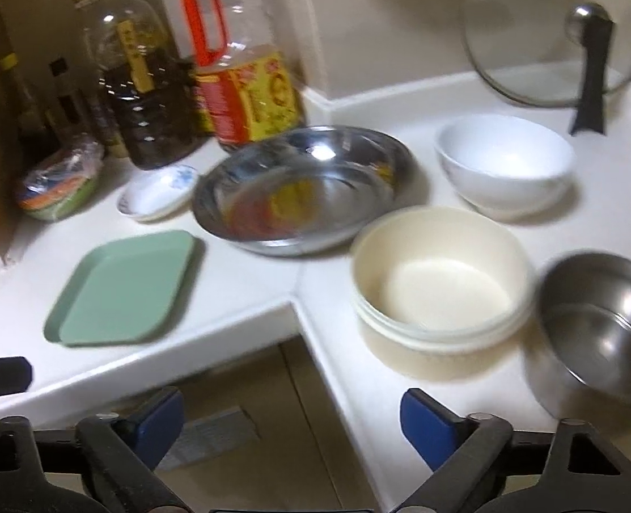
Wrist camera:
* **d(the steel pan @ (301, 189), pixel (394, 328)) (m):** 0.235
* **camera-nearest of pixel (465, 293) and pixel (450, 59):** pixel (465, 293)
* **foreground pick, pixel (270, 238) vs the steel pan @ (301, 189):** pixel (270, 238)
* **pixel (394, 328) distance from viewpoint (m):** 0.231
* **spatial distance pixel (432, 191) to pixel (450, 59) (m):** 0.217
